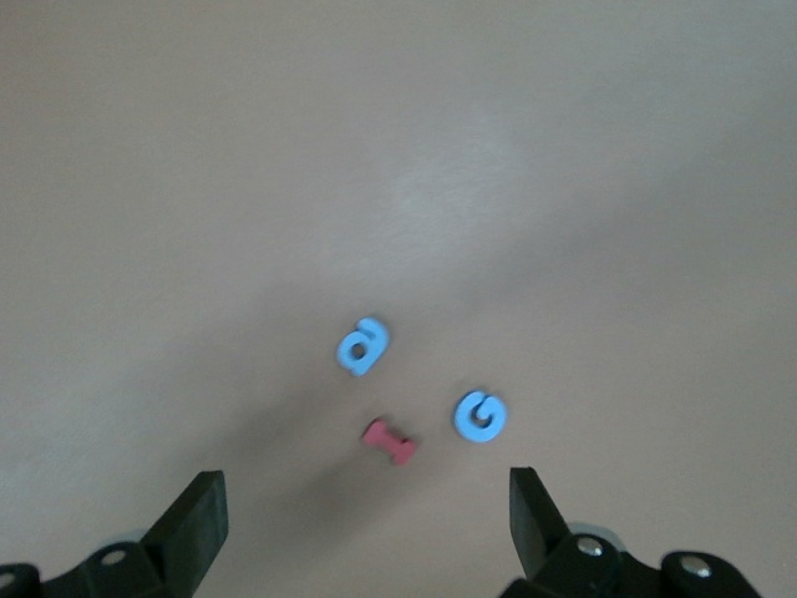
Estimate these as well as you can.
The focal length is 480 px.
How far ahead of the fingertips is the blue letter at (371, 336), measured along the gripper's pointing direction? 13.9 cm
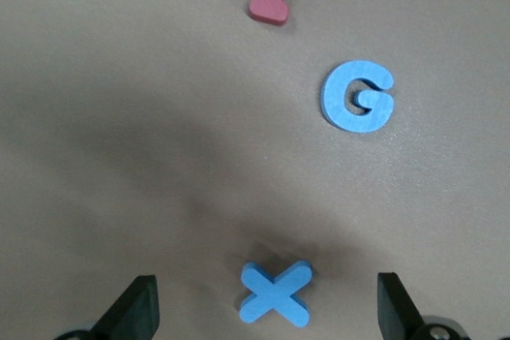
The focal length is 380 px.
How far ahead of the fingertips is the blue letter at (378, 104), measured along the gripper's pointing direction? 0.6 cm
